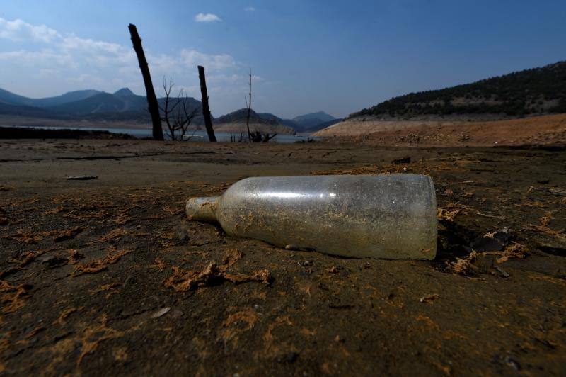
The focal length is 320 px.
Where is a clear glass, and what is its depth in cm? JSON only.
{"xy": [330, 212], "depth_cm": 35.6}
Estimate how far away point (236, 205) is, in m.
0.381
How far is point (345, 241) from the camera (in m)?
0.355
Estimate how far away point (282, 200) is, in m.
0.370
